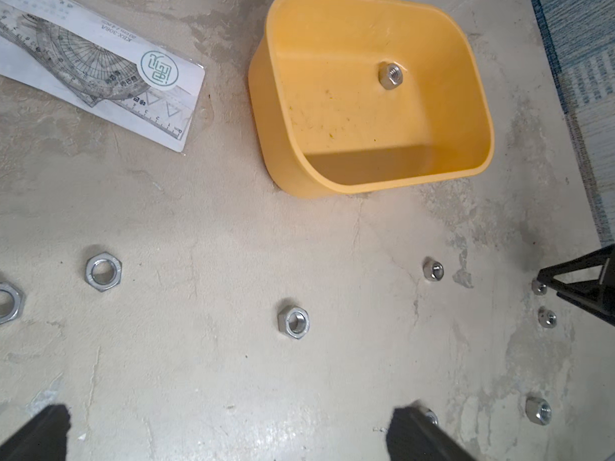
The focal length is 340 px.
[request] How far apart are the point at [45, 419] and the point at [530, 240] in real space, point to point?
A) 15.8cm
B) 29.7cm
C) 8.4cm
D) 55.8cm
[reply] D
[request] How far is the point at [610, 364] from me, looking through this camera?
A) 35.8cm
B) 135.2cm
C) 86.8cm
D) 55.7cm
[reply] D
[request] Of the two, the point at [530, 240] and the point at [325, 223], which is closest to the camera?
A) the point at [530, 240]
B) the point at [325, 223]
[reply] B
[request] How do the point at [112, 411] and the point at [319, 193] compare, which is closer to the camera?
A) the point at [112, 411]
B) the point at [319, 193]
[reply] A
